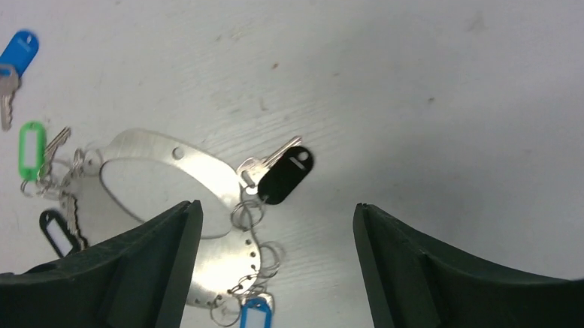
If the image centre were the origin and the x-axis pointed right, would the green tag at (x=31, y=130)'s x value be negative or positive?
Negative.
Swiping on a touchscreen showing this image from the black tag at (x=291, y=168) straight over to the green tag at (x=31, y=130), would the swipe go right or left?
Left.
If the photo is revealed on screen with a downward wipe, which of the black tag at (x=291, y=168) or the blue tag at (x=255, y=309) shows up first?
The black tag.
